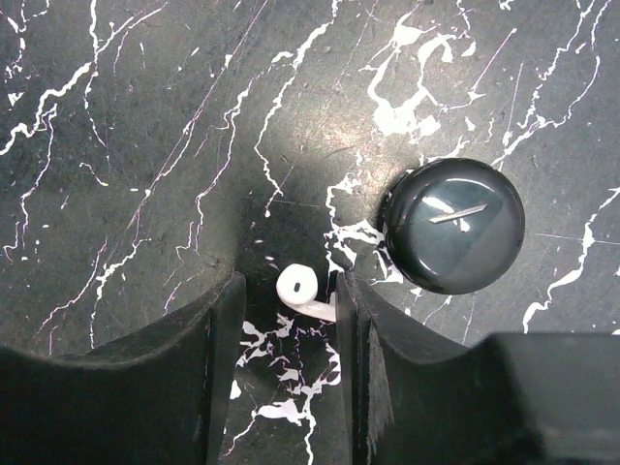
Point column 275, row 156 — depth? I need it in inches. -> about 5.8 in
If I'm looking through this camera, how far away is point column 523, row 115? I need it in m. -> about 0.142 m
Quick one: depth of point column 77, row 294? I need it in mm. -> about 156 mm
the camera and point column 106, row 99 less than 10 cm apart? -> no
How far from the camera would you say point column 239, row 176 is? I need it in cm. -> about 14.8 cm
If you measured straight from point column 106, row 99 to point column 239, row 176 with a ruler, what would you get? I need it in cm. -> about 5.9 cm
